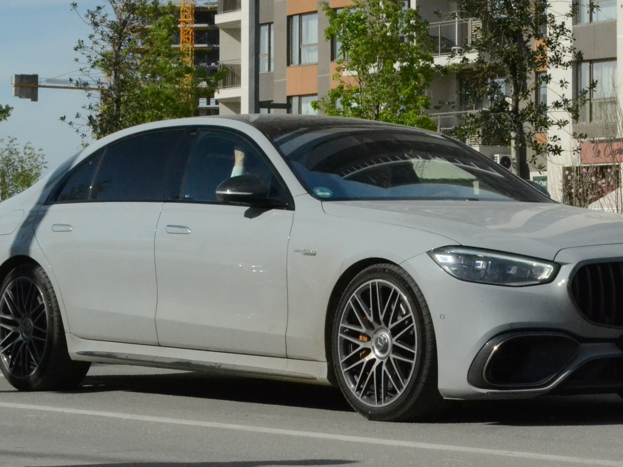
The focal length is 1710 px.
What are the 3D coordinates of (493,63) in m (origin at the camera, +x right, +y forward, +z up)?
(3.53, 33.01, 3.30)

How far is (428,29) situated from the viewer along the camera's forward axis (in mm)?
51563

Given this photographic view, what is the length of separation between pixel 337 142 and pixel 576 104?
27028 millimetres

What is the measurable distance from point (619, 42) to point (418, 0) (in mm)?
9392

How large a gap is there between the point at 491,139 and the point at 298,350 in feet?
81.6

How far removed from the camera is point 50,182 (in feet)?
36.5

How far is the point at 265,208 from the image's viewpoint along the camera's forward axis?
9229 millimetres

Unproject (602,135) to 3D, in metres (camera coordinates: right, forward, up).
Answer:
(8.19, 47.79, 2.77)

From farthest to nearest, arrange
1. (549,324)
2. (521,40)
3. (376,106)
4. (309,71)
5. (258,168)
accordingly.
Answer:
1. (309,71)
2. (376,106)
3. (521,40)
4. (258,168)
5. (549,324)

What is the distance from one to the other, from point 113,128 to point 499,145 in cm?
1547

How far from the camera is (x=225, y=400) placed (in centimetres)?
1004

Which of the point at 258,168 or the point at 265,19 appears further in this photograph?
the point at 265,19

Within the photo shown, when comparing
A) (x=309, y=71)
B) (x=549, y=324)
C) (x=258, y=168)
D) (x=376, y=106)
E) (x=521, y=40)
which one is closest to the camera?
(x=549, y=324)

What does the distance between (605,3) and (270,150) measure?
3978 cm

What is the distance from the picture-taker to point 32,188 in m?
11.4

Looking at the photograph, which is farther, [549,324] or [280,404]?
[280,404]

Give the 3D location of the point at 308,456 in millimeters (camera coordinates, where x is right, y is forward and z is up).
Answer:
(-13, 7420, -965)

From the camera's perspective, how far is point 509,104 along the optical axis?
3549 cm

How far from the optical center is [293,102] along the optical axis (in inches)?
2451

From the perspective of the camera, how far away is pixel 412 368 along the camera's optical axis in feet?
27.5

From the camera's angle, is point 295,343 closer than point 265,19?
Yes

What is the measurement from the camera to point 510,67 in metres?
32.7

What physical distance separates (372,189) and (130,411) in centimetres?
182
